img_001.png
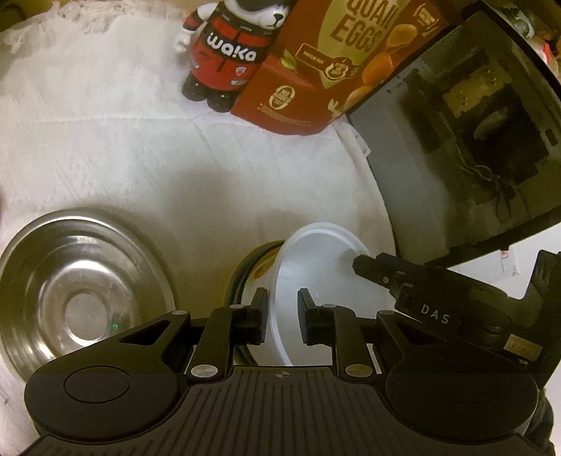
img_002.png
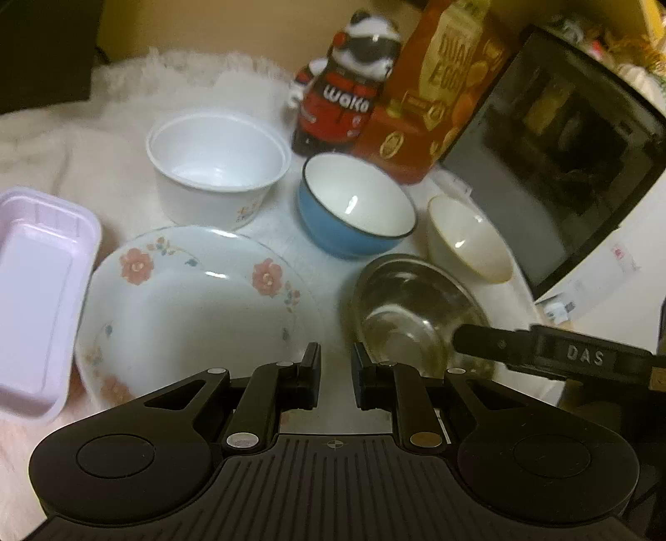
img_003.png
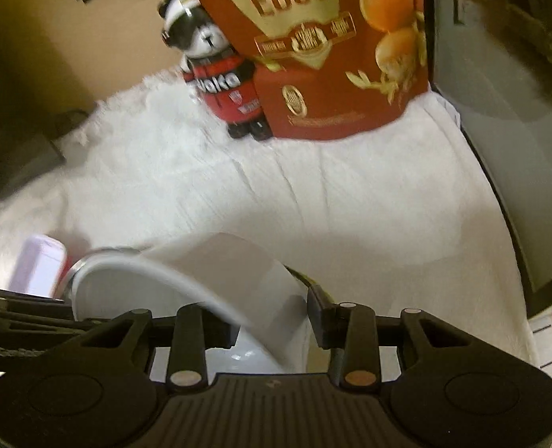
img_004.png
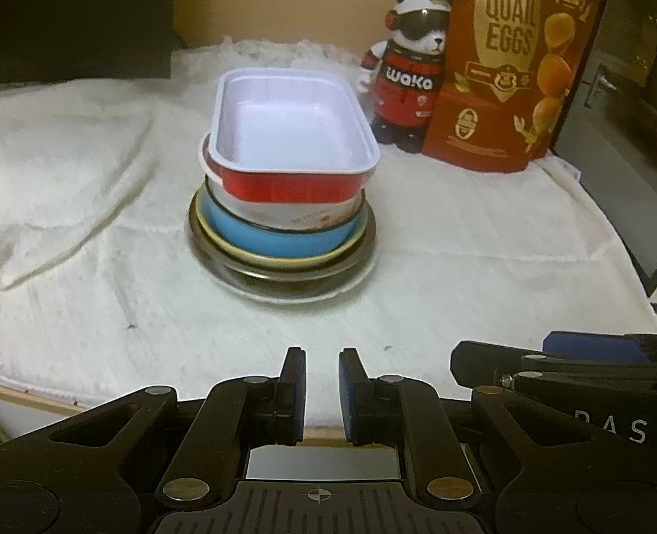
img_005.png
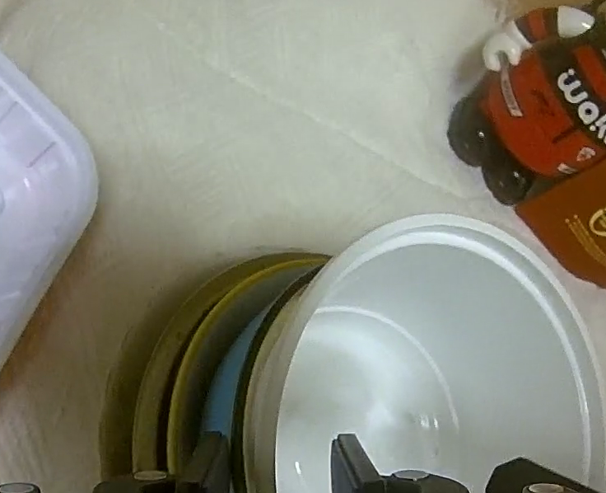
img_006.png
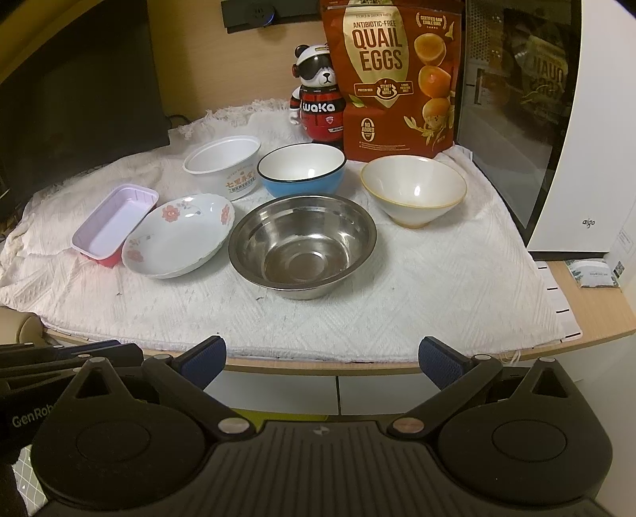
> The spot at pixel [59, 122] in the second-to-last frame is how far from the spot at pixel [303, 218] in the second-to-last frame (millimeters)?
162 millimeters
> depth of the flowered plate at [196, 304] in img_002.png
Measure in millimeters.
237 millimeters
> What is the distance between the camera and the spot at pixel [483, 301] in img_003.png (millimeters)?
225 millimeters
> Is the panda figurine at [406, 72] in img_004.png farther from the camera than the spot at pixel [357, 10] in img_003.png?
Yep
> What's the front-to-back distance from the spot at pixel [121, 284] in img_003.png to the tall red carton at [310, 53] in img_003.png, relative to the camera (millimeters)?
120 millimeters
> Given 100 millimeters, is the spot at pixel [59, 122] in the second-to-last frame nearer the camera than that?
Nope
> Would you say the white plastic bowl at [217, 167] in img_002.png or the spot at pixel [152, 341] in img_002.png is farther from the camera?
The white plastic bowl at [217, 167] in img_002.png
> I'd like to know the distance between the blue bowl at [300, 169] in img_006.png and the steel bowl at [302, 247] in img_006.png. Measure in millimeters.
176 millimeters
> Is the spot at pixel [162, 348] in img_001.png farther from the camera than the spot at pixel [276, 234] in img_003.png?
Nope
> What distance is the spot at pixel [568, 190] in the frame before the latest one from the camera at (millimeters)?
464 millimeters
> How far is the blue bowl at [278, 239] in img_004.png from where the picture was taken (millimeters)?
344 millimeters
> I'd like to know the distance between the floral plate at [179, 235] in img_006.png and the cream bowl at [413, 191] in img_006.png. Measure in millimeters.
383 millimeters
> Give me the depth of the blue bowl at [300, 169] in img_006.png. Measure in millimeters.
495 millimeters
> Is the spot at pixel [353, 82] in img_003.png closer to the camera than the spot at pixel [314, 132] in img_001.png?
Yep
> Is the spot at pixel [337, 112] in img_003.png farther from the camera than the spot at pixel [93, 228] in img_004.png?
Nope
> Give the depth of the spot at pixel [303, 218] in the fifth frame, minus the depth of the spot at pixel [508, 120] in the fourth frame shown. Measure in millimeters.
-229 millimeters
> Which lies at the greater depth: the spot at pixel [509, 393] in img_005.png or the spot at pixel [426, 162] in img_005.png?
The spot at pixel [426, 162] in img_005.png
